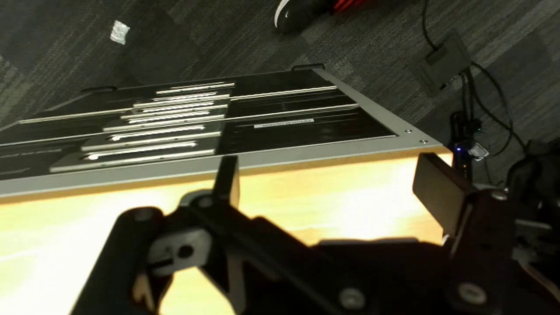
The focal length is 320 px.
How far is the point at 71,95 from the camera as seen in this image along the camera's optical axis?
3.869 ft

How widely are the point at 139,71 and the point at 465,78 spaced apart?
1.299 m

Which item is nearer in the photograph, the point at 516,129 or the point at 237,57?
the point at 237,57

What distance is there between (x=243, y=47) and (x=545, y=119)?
138.9cm

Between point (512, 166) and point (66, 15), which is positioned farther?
point (512, 166)

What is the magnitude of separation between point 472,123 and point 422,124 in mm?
228

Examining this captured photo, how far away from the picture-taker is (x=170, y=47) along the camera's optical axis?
1.129 meters

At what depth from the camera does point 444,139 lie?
1425mm

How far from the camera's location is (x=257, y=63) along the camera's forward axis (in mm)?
1168

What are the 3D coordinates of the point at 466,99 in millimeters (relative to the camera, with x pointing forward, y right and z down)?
(1368, 787, -255)

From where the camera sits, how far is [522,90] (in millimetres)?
1405

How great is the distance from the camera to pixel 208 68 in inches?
45.71

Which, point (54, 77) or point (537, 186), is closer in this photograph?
point (54, 77)

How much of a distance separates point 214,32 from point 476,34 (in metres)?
1.034

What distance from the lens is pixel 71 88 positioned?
46.04 inches

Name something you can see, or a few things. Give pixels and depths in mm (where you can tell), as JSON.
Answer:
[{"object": "wooden worktop", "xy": [323, 201]}, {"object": "carpet", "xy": [210, 40], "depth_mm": 1125}]

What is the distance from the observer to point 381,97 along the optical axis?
1.313 meters

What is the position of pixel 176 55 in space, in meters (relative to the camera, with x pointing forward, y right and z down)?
(1.140, -0.374, -0.366)
